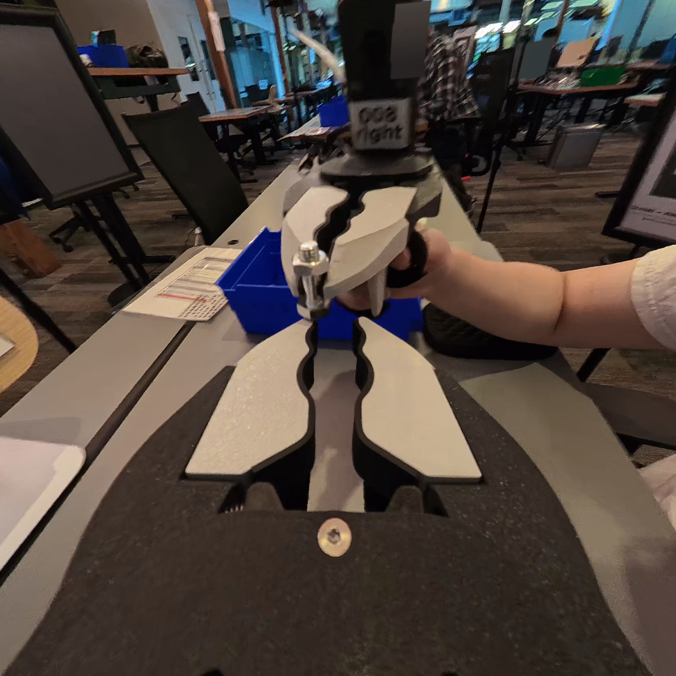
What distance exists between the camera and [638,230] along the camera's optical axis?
57.7cm

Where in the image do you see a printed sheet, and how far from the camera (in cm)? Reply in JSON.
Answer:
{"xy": [190, 285], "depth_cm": 60.5}

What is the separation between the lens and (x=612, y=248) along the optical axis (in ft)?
6.346

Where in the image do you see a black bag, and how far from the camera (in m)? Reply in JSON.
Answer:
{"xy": [475, 336], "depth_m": 0.412}

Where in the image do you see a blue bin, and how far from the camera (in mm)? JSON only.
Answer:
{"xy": [263, 292], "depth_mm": 394}

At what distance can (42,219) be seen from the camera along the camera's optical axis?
3.332 metres

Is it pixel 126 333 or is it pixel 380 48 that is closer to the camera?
pixel 380 48

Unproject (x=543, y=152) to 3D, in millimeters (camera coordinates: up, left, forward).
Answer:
(2545, -2811, 3887)

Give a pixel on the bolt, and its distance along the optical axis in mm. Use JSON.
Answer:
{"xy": [311, 289], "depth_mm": 114}

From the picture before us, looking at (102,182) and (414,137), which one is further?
(102,182)

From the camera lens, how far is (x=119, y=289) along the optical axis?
186.4 cm

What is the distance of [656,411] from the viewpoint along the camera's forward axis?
438 mm

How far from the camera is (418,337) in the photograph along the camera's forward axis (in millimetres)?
443

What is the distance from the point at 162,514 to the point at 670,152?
84.3 centimetres

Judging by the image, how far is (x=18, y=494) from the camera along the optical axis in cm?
30.0

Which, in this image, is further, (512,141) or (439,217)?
(512,141)

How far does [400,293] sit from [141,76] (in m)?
2.875

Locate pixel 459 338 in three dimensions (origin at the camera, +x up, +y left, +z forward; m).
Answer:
(-0.001, -0.172, 0.403)

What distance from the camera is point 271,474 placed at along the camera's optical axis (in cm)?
6.6

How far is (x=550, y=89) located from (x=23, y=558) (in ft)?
16.538

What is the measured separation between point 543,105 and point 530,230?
9.885 ft
